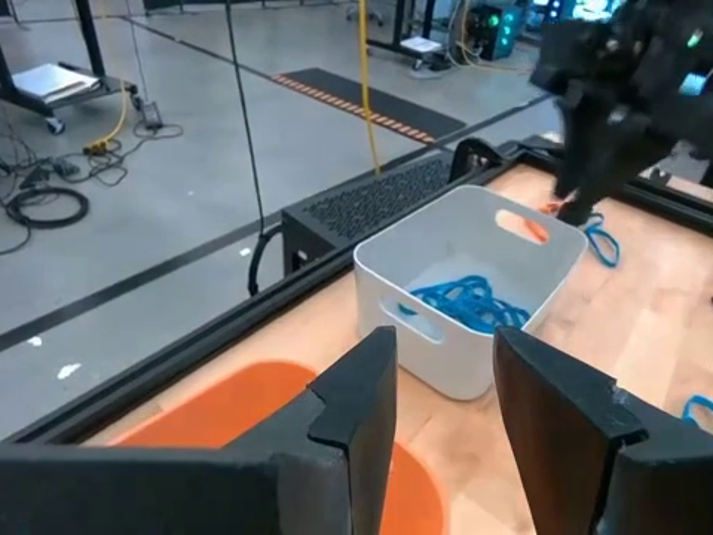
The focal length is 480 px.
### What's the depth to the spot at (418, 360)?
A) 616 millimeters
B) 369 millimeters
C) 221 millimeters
B) 369 millimeters

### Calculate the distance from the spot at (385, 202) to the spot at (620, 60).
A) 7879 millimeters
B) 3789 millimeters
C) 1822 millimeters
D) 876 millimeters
D) 876 millimeters

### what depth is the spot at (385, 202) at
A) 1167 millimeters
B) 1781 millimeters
A) 1167 millimeters

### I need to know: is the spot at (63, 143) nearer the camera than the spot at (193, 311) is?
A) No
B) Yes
A) No

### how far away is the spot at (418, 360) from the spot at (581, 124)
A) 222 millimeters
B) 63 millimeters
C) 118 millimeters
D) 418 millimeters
A) 222 millimeters

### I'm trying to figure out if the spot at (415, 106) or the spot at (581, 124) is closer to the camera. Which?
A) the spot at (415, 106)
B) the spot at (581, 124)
B) the spot at (581, 124)

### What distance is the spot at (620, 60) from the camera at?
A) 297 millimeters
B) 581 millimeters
A) 297 millimeters

